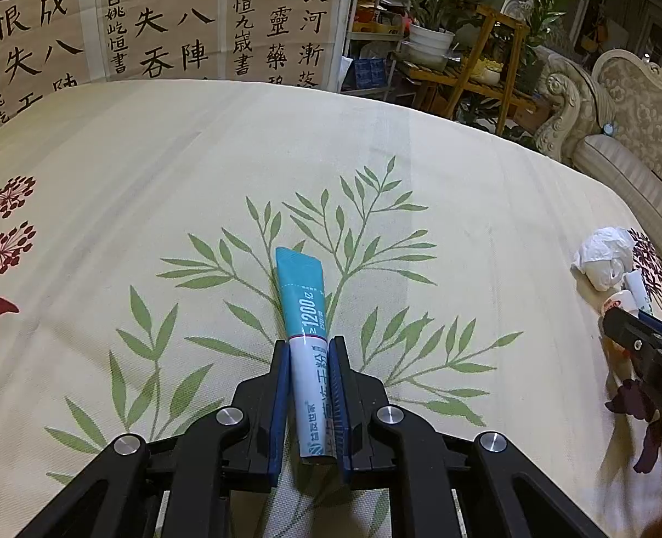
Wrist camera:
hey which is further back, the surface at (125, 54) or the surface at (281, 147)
That's the surface at (125, 54).
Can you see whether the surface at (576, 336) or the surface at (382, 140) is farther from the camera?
The surface at (382, 140) sits farther back.
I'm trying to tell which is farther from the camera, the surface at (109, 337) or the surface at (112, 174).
The surface at (112, 174) lies farther out.
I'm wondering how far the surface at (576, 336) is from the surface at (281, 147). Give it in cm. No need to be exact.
I get 23cm.
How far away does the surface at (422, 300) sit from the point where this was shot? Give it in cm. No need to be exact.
Depth: 16cm.
